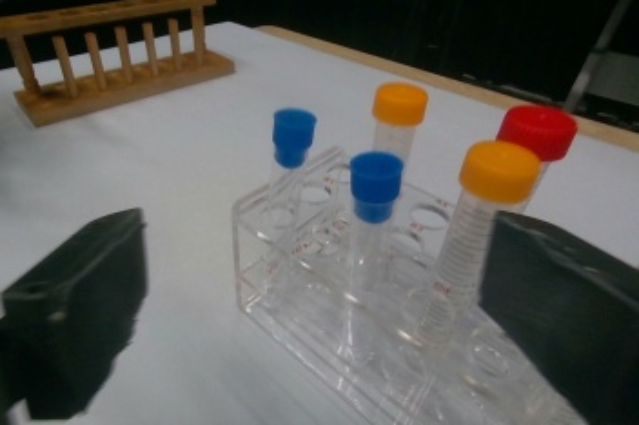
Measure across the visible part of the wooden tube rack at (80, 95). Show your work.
Actual size ≈ 21.0 cm
Edge pixels: (18, 71), (204, 22)
Size in pixels = √((204 − 18)² + (71 − 22)²) = 192 px
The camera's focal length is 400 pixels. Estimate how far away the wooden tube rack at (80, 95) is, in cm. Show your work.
Depth = focal length × actual size ÷ size in pixels = 400 × 21.0 ÷ 192 = 43.8 cm
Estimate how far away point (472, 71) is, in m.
2.085
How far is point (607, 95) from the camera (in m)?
1.406
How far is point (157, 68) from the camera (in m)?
0.442
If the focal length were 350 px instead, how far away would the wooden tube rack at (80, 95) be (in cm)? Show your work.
Depth = focal length × actual size ÷ size in pixels = 350 × 21.0 ÷ 192 = 38.3 cm
